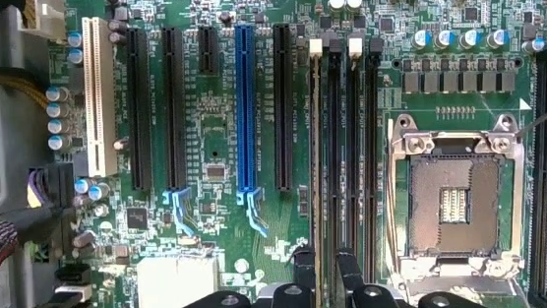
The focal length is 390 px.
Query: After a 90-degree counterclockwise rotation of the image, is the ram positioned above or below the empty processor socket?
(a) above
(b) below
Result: b
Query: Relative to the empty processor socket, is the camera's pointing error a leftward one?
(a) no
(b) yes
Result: b
